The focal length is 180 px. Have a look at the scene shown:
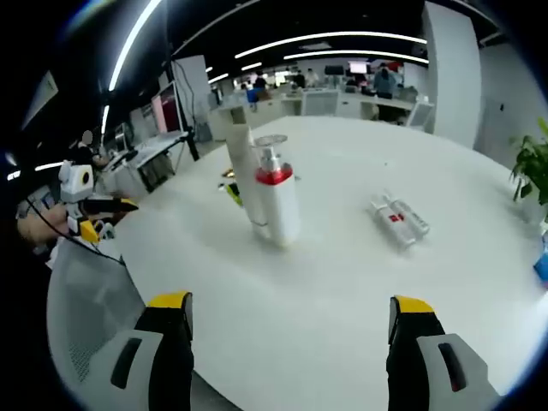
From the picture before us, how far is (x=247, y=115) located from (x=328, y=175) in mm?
2939

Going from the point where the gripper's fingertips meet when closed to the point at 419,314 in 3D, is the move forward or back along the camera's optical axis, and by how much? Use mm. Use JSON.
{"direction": "back", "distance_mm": 63}

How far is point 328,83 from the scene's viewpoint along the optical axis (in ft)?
14.320

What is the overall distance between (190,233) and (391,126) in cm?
101.9

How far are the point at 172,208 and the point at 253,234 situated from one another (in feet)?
0.942

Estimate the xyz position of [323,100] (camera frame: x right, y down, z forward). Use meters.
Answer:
(0.395, -1.166, 1.569)

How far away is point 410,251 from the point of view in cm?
23.4

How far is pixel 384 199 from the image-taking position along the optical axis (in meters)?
0.307

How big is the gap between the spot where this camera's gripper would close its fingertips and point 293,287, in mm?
111

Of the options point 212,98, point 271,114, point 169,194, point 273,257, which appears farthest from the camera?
point 212,98

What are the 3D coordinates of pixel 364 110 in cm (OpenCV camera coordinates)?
(105.3, -136.6, 194.9)

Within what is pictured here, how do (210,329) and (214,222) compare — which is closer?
(210,329)

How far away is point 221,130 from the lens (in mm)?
3469

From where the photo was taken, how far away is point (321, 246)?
0.276m

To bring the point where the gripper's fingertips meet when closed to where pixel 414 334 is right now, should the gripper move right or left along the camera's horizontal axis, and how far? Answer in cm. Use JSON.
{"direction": "right", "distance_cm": 4.8}

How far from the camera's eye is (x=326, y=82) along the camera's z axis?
4.372 m

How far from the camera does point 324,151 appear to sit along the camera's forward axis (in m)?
0.549

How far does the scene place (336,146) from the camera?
575mm

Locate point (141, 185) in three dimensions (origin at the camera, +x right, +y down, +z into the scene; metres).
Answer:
(-1.429, -0.286, 1.376)

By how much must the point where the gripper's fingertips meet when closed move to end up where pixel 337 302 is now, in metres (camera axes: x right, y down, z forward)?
(0.055, 0.056, 0.074)

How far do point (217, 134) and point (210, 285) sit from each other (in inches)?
156.52

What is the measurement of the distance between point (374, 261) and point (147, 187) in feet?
6.367

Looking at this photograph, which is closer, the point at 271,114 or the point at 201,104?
the point at 271,114

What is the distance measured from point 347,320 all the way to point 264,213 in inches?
7.04

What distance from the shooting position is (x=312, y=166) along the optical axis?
479mm

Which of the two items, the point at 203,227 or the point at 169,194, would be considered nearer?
the point at 203,227

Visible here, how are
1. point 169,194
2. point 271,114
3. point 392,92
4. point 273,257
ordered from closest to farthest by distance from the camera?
point 273,257 → point 169,194 → point 271,114 → point 392,92
